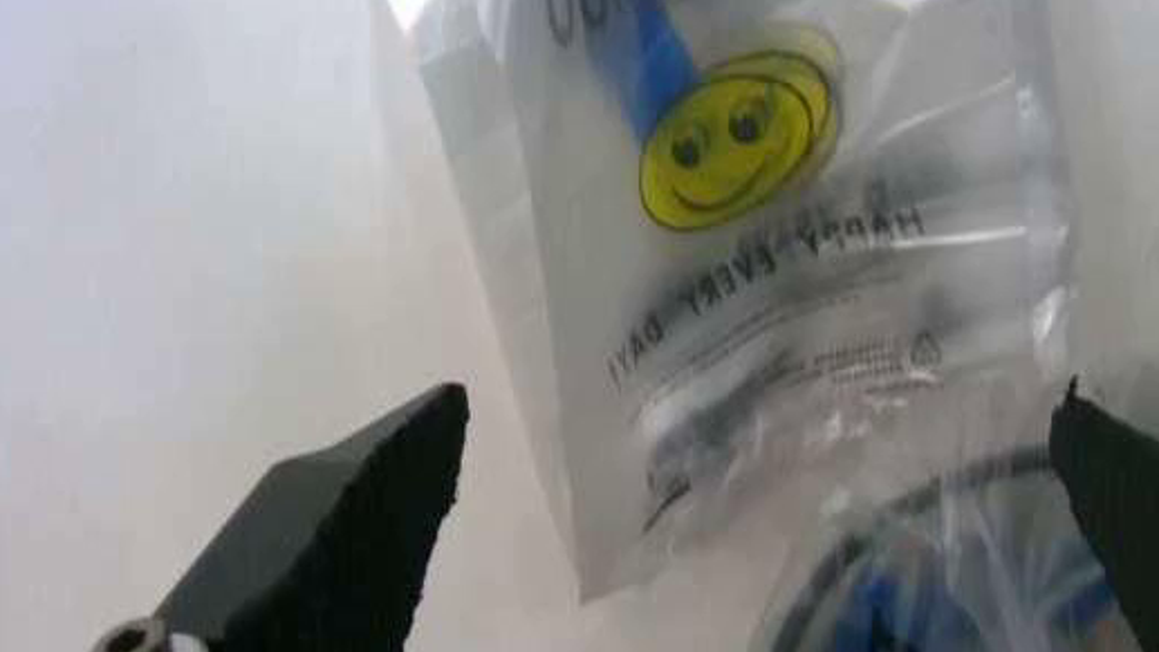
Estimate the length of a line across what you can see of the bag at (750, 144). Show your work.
Actual size: about 30.7 cm
Edge pixels: (474, 237), (1045, 45)
Size in the image = sqrt((1045 - 474)^2 + (237 - 45)^2) = 602 px
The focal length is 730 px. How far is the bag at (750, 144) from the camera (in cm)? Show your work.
Depth = focal length * actual size / size in the image = 730 * 30.7 / 602 = 37.2 cm
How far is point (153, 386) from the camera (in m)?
0.390
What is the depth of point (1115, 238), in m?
0.522
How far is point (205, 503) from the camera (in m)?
0.413
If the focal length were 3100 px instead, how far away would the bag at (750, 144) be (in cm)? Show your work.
Depth = focal length * actual size / size in the image = 3100 * 30.7 / 602 = 158.1 cm
